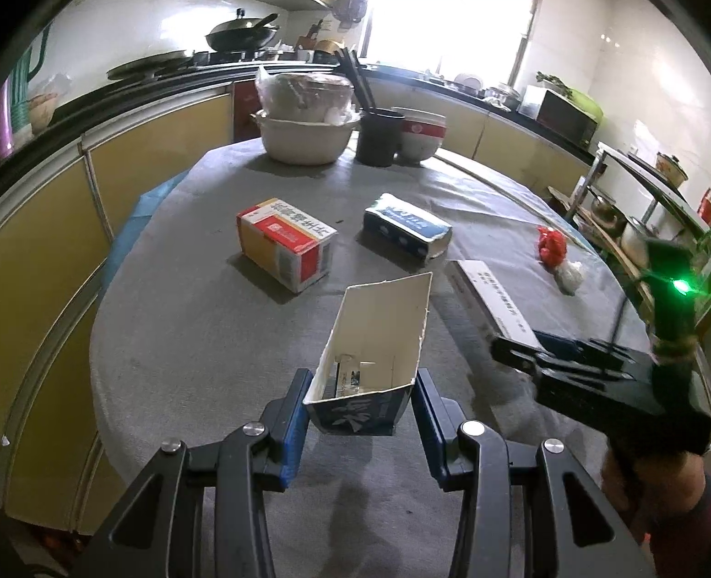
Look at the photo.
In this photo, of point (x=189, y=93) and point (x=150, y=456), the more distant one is point (x=189, y=93).
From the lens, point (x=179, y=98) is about 375mm away.
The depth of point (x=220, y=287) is 228mm.
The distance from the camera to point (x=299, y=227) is 228mm.
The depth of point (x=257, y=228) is 222mm.
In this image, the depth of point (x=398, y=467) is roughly 151mm.
